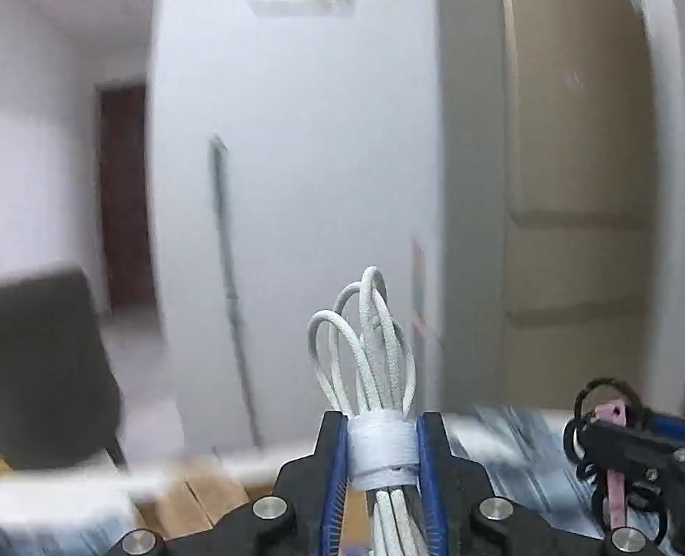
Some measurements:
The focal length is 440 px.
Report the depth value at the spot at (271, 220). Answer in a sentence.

Relative to the camera, the spot at (271, 220) sits at a depth of 1.361 m.

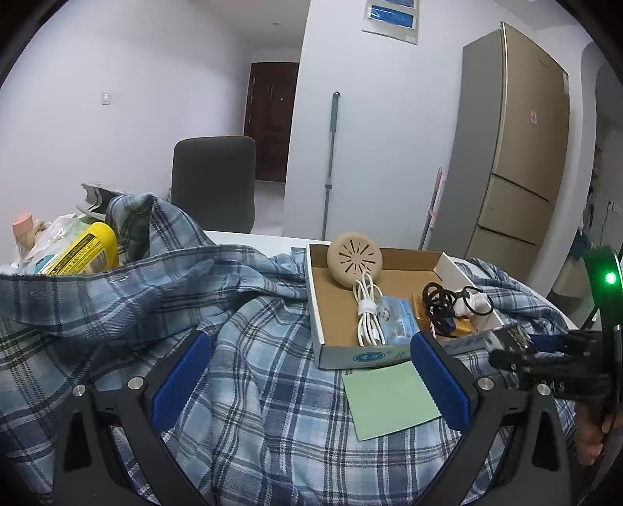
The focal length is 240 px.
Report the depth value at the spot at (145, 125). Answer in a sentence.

Relative to the camera, the spot at (145, 125) sits at a depth of 1.359 m.

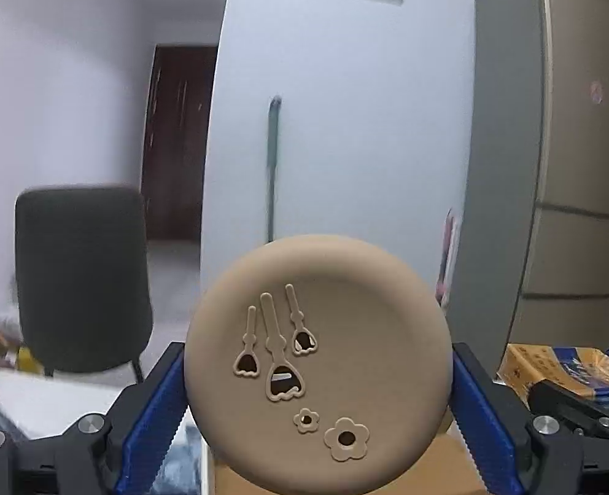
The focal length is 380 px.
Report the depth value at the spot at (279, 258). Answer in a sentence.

Relative to the camera, the spot at (279, 258) sits at a depth of 0.107 m.

